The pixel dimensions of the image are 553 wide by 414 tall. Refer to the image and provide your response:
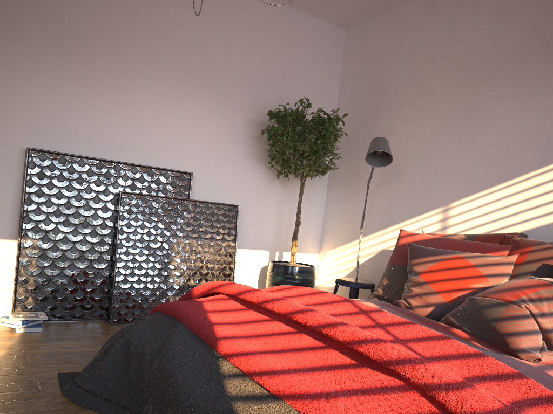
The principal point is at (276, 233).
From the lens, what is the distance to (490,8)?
3.43 metres

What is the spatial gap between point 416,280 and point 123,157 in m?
2.46

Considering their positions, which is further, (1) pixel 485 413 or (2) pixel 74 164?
(2) pixel 74 164

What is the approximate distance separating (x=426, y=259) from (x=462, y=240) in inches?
13.7

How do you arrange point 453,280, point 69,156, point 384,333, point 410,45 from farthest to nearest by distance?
point 410,45
point 69,156
point 453,280
point 384,333

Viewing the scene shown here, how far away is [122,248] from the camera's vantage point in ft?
12.0

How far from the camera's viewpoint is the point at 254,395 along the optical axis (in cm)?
143

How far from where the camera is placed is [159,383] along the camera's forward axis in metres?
1.83

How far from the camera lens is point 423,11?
397cm

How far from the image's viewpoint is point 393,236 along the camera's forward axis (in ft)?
13.3

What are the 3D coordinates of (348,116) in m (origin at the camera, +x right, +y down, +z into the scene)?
(0.70, -1.15, 4.70)

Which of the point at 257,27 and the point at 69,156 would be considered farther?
the point at 257,27

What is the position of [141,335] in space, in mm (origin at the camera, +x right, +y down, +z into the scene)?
(-604, 455, 2134)

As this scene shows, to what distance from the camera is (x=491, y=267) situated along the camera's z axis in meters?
2.62

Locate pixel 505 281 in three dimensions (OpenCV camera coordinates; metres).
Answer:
(1.24, 0.26, 2.60)

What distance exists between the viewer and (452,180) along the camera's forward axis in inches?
141

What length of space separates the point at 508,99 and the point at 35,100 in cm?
333

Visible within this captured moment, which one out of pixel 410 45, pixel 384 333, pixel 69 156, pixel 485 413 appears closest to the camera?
pixel 485 413

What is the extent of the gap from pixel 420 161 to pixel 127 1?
8.64 feet

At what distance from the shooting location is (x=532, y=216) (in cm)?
305

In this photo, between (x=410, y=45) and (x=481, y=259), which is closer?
(x=481, y=259)

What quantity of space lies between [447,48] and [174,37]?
2.20 metres

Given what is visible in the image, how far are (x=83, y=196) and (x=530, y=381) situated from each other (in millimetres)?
3191
